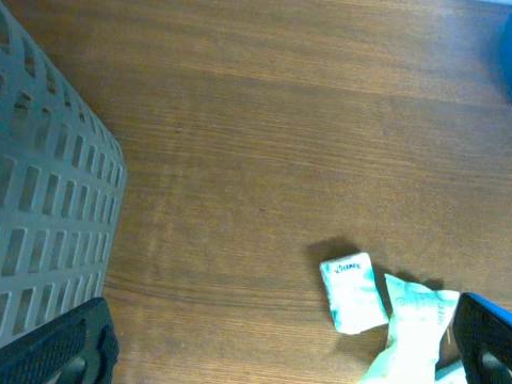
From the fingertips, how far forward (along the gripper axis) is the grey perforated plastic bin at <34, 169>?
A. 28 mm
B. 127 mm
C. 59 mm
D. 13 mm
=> B
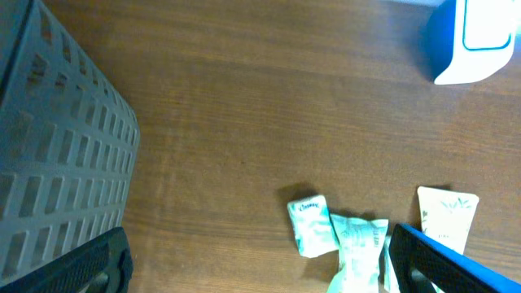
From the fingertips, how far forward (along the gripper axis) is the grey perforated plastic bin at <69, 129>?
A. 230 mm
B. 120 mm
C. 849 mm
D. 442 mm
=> B
